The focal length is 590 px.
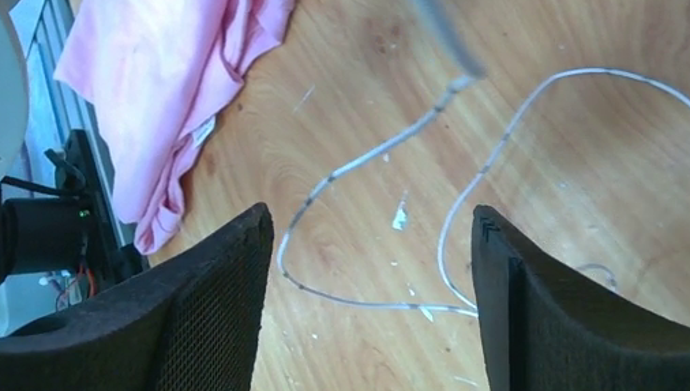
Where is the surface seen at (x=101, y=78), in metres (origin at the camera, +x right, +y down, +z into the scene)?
(-0.194, -0.095, 0.481)

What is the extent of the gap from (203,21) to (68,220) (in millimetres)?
251

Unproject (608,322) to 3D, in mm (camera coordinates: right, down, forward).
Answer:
(34, 16, 75)

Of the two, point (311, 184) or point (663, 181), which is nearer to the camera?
point (663, 181)

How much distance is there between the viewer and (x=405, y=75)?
0.259 m

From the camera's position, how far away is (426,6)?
25.0 cm

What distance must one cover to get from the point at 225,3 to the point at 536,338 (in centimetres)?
31.2

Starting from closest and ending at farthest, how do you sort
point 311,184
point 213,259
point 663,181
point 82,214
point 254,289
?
point 213,259 < point 254,289 < point 663,181 < point 311,184 < point 82,214

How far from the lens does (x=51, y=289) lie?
0.626 m

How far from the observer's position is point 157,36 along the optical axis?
399 mm

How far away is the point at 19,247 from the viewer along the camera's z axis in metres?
0.486

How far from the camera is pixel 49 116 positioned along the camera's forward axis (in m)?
0.653

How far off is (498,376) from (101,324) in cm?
7.3

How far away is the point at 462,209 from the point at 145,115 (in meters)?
0.254

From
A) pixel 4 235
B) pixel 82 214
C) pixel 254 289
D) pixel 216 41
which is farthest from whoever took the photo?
pixel 82 214

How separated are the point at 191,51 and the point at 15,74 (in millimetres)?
258

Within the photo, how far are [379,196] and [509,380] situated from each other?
17.3 cm

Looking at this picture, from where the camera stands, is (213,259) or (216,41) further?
(216,41)

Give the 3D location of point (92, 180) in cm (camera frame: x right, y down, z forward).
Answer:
(-22.2, -1.5, 54.1)

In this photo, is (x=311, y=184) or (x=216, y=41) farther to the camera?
(x=216, y=41)

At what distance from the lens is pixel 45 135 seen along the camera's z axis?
660 mm

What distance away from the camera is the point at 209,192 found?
0.394 meters

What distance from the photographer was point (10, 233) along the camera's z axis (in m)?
0.485
